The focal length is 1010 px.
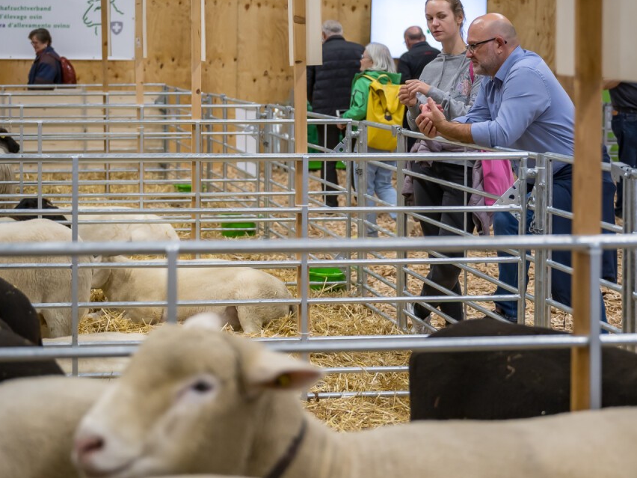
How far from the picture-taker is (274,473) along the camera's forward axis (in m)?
2.25

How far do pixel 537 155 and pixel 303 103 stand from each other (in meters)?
1.27

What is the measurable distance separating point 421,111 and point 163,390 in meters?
3.82

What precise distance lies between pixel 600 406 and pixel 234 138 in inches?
430

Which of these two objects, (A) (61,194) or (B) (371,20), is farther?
(B) (371,20)

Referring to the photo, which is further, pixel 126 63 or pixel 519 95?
pixel 126 63

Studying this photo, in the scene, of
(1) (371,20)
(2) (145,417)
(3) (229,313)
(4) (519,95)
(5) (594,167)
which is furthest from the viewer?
(1) (371,20)

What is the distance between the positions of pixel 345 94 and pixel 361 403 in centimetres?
740

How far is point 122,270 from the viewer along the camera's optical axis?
22.0 feet

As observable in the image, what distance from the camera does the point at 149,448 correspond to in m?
2.04

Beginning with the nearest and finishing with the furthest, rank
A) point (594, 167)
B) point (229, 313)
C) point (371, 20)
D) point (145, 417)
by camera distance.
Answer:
1. point (145, 417)
2. point (594, 167)
3. point (229, 313)
4. point (371, 20)

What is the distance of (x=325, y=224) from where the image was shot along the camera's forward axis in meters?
10.8

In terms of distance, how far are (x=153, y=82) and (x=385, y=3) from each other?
392cm

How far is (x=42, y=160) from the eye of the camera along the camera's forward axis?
5.02m

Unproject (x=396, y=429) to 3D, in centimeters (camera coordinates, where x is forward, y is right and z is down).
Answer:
(246, 19, 46)

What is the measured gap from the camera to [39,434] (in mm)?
2232

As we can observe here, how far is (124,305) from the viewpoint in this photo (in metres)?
4.97

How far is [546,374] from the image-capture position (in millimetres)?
2957

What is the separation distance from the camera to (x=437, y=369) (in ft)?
10.4

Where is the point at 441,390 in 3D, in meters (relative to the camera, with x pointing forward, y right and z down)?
(3.14, 0.38, 0.47)

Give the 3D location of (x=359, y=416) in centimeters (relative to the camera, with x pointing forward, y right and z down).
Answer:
(467, 19, 82)

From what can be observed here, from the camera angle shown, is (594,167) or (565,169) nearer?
(594,167)

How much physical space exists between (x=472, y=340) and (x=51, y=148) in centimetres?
1240
